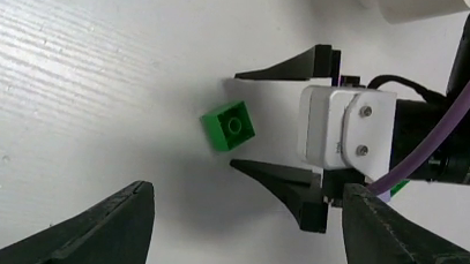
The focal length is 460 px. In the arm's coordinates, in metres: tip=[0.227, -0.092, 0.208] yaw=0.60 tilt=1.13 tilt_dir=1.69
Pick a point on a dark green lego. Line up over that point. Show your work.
Dark green lego: pixel (229, 126)
Where the gripper would land: (45, 176)
Error right in the picture ≈ 0.132 m
Error up in the picture ≈ 0.038 m
Picture right, in the arm's axes = (cos(yaw), sin(yaw)) = (cos(0.60), sin(0.60)) = (0.825, 0.565)
Picture up, in the arm's axes = (-sin(yaw), cos(yaw)) = (-0.565, 0.825)
Move = error right × picture right + error up × picture up = 0.132 × (0.825, 0.565) + 0.038 × (-0.565, 0.825) = (0.087, 0.106) m
New position = tip + move = (0.227, -0.092) + (0.087, 0.106) = (0.314, 0.014) m
Distance to move = √(0.087² + 0.106²) = 0.137 m
Lined up before moving (within 0.02 m)? 0.137 ≥ 0.02, so no
